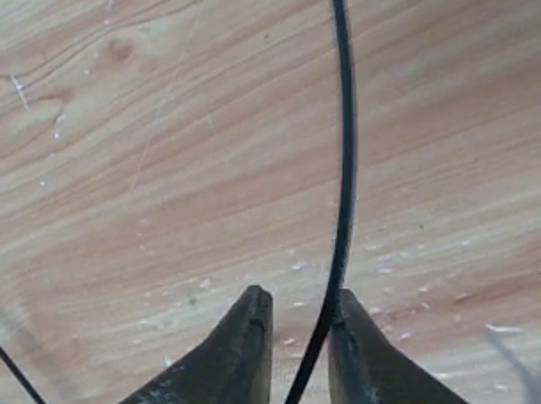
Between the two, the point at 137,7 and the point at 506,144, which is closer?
the point at 506,144

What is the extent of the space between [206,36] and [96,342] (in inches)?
4.76

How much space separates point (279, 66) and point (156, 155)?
0.054 meters

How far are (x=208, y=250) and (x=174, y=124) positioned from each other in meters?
0.044

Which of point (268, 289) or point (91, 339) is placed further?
point (91, 339)

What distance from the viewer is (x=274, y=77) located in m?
0.219

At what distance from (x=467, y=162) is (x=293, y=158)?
0.054 m

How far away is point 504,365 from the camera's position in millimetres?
200

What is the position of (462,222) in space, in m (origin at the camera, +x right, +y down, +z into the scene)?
(0.056, 0.006, 0.200)

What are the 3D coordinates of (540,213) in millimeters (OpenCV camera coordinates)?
(76, 3, 191)

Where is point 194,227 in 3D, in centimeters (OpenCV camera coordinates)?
(-2.6, 0.9, 23.7)

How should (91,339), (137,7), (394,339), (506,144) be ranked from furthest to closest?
(91,339)
(137,7)
(394,339)
(506,144)

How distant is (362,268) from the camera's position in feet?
0.703

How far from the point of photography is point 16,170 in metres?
0.266

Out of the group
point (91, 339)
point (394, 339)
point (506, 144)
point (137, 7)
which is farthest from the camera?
point (91, 339)

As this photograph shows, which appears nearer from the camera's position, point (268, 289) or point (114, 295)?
point (268, 289)

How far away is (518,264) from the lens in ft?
0.639

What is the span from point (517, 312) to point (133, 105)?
143 millimetres

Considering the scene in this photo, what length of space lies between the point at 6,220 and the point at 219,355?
19.4cm

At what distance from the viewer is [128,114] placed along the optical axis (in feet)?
0.795

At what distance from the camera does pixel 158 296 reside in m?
0.247

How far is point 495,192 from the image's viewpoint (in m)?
0.195

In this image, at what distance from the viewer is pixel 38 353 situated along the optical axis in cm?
27.3
